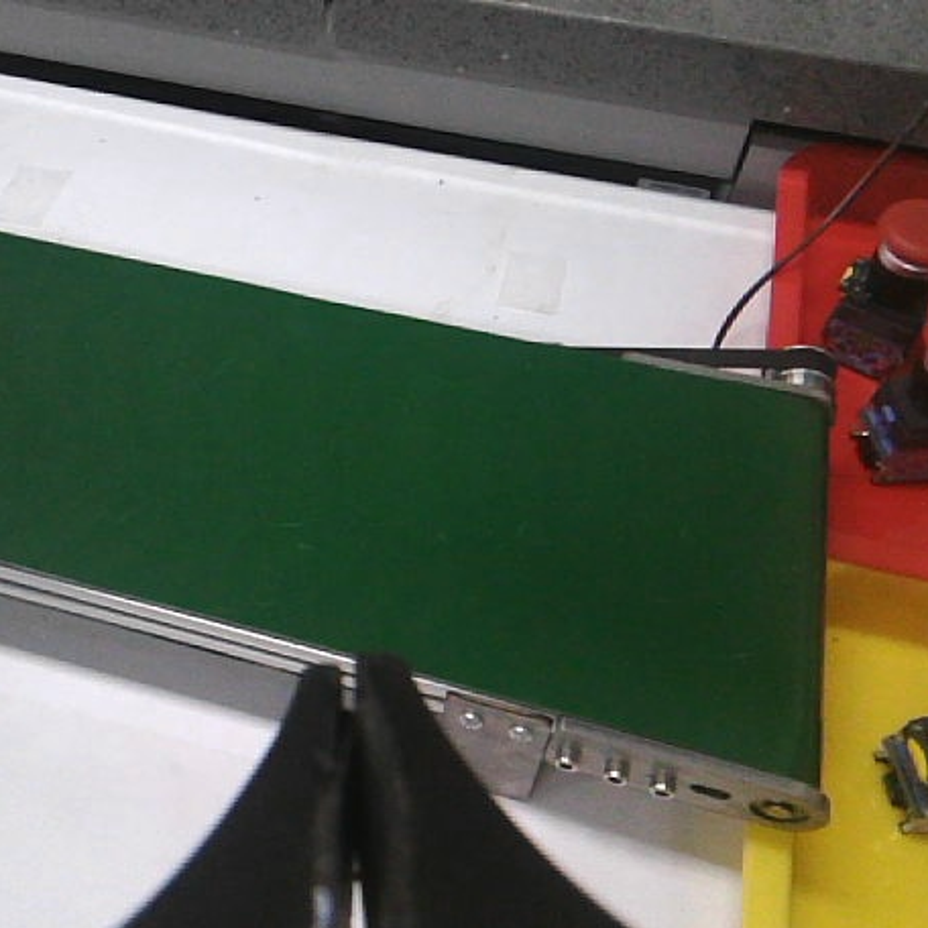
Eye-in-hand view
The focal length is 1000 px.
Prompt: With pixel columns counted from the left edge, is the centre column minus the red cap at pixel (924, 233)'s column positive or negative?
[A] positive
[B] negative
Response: B

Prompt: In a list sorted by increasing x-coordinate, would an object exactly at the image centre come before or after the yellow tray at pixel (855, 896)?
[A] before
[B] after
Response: A

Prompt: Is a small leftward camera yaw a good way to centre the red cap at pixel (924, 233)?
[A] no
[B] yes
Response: A

